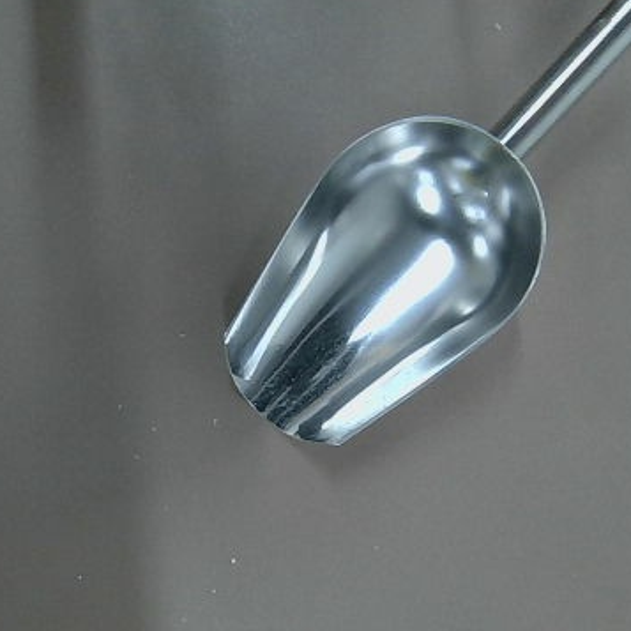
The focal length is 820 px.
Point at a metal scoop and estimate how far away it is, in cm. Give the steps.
Pixel: (389, 278)
Edge pixels: (362, 137), (541, 257)
Size in pixels = sqrt((541 - 362)^2 + (257 - 137)^2) = 216 px
Actual size: about 8.8 cm
Depth = focal length * actual size / size in pixels = 820 * 8.8 / 216 = 33.4 cm
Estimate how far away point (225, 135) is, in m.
0.376
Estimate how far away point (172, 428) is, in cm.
37.2
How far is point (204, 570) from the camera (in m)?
0.370
